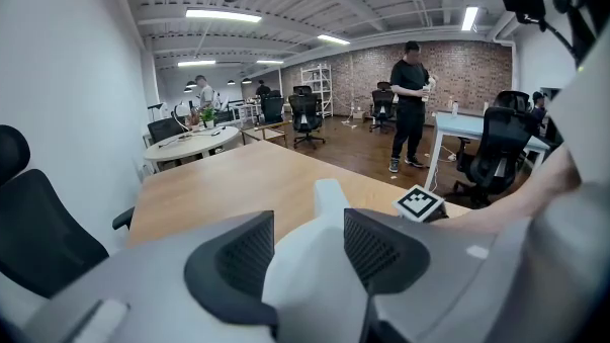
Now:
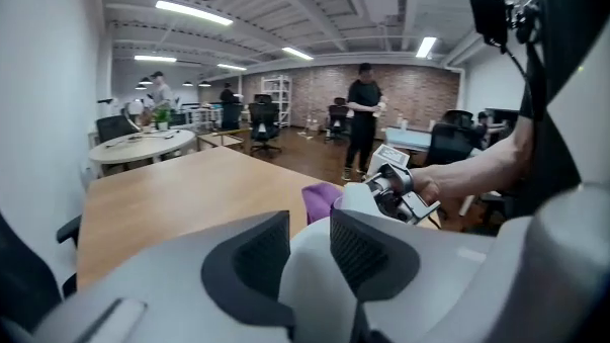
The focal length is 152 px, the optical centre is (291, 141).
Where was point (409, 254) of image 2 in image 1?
on the gripper
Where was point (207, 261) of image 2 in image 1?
on the gripper
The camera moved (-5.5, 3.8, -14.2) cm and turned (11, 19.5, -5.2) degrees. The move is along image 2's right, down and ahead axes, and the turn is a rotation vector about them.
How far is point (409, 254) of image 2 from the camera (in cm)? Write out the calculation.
Match in image 1: it moves with the camera, so can't triangulate
Depth ≈ 5.3 cm
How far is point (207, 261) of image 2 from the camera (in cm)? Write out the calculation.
Match in image 1: it moves with the camera, so can't triangulate
Depth ≈ 5.6 cm
